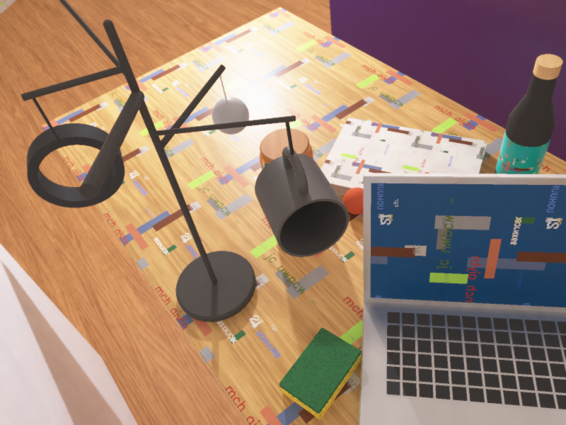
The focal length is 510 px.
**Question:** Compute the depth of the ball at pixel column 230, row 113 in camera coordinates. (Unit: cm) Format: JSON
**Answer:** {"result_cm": 61.8}

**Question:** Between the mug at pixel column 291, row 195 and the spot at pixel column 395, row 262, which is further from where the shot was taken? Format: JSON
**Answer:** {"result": "spot at pixel column 395, row 262"}

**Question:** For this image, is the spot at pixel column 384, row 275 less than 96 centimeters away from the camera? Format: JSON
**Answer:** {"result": true}

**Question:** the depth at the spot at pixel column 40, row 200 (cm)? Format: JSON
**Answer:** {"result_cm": 218.5}

